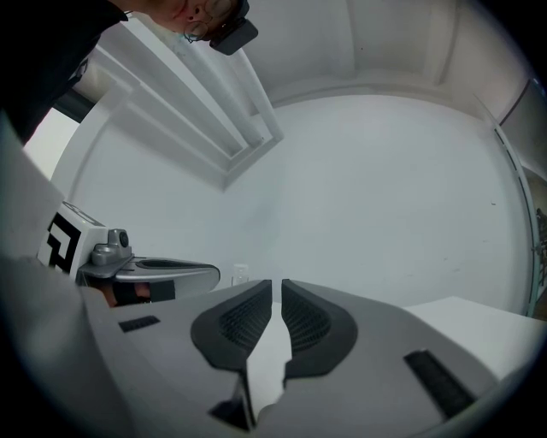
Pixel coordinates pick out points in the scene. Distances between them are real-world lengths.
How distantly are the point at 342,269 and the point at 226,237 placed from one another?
801 mm

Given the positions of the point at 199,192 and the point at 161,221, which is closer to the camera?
the point at 161,221

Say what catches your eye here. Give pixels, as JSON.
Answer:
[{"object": "small clear bottle", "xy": [240, 275]}]

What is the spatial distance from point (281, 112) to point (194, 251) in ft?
4.674

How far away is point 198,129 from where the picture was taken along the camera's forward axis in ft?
2.609

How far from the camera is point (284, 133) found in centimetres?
97.3

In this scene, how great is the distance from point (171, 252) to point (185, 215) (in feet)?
0.806

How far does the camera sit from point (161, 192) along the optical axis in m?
0.581

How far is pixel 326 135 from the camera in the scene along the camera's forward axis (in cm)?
82.6

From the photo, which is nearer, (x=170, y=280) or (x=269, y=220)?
(x=170, y=280)

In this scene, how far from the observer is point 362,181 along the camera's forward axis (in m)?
0.667

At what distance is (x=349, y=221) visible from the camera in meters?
0.648

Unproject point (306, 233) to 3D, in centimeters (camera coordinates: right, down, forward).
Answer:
(16.9, 9.4, 72.1)

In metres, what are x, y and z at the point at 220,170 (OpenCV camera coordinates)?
(-0.486, -0.402, 1.025)

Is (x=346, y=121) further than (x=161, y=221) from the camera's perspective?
Yes

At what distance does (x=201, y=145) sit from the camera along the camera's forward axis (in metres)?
0.843

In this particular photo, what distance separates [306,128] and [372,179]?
25.15 inches

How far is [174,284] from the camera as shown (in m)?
0.094
